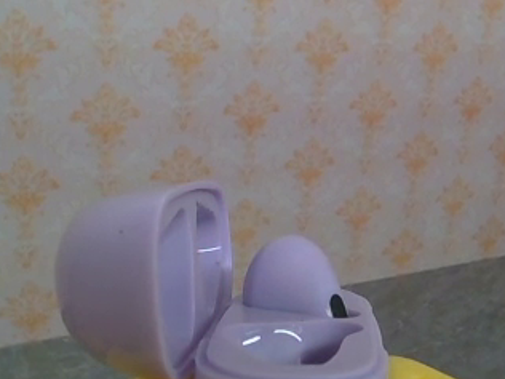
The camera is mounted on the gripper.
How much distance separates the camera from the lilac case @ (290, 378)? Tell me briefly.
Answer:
Measured from the camera, the lilac case @ (290, 378) is 58mm away.
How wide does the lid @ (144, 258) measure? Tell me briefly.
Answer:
The real width of the lid @ (144, 258) is roughly 19mm.
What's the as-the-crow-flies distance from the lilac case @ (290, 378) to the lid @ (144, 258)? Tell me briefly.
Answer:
The Euclidean distance from the lilac case @ (290, 378) to the lid @ (144, 258) measures 18mm.
